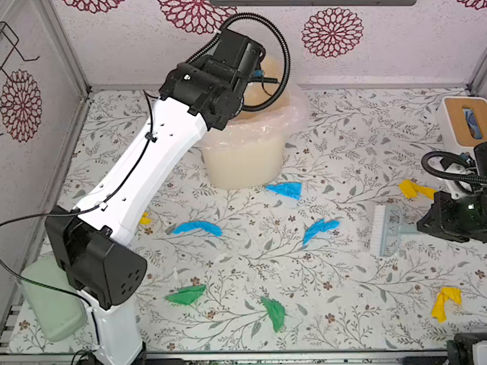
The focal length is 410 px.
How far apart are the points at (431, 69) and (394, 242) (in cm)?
57.8
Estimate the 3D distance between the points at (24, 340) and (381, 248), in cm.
72.4
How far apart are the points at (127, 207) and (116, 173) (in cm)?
4.5
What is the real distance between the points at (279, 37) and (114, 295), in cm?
40.3
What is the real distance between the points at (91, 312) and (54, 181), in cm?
62.8
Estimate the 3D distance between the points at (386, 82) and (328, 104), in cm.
22.2
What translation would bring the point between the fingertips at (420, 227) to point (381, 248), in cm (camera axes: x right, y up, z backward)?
-4.9, -6.1, -7.6
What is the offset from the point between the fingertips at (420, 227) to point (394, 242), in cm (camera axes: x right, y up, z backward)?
0.9, -7.7, -17.8
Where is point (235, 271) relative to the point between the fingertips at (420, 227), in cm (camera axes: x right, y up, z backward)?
-34.8, -12.7, -13.3
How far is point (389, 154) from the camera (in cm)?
109.0
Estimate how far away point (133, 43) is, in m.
1.156
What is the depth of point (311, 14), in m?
1.103
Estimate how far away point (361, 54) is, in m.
1.205
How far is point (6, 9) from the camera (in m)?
0.871
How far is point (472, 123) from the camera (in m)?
1.099
